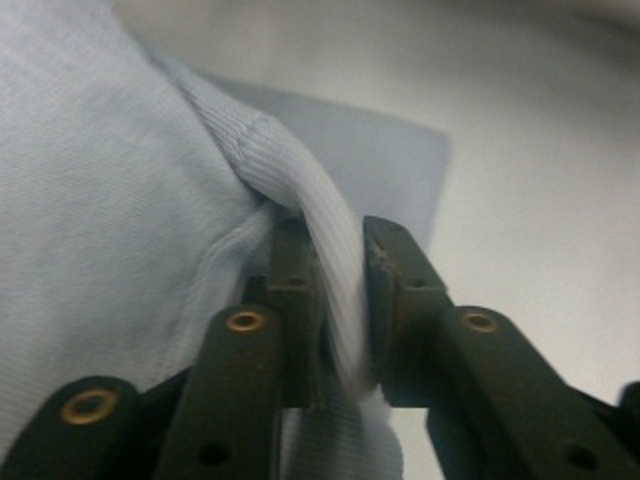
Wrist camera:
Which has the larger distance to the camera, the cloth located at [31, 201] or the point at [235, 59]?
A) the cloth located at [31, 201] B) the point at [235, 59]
B
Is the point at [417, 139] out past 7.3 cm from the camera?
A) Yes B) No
A
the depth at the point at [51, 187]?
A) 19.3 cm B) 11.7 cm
B
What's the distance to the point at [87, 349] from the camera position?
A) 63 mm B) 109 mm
B
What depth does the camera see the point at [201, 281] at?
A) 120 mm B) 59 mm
A
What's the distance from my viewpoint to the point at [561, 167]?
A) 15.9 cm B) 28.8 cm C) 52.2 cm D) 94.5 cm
A
